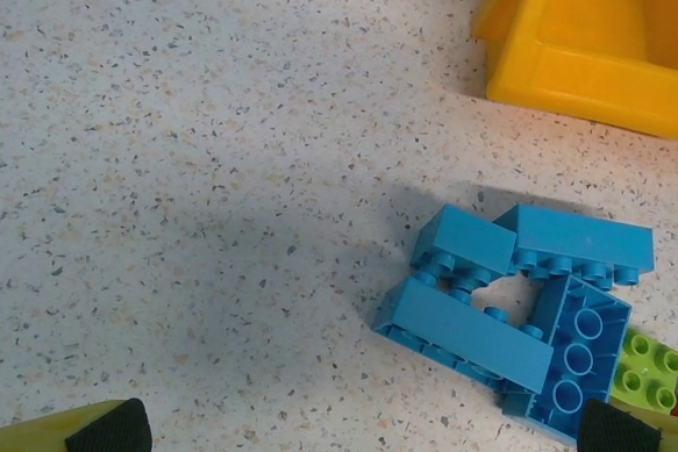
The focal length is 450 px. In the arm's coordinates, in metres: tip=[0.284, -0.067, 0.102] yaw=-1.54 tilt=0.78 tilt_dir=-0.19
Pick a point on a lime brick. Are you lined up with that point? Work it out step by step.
Lime brick: pixel (646, 371)
Spot straight below the gripper: (315, 410)
Error right in the image: about 0.136 m
Error up in the image: about 0.016 m
Image right, in the arm's axes = (cos(yaw), sin(yaw)) = (cos(-1.54), sin(-1.54)) = (0.031, -1.000)
Image up, in the arm's axes = (-sin(yaw), cos(yaw)) = (1.000, 0.031)
Move = error right * image right + error up * image up = 0.136 * (0.031, -1.000) + 0.016 * (1.000, 0.031) = (0.020, -0.136) m
Goal = tip + move = (0.284, -0.067) + (0.020, -0.136) = (0.304, -0.203) m
Distance to move = sqrt(0.020^2 + (-0.136)^2) = 0.137 m
Lined up (within 0.02 m)? 0.137 >= 0.02, so no
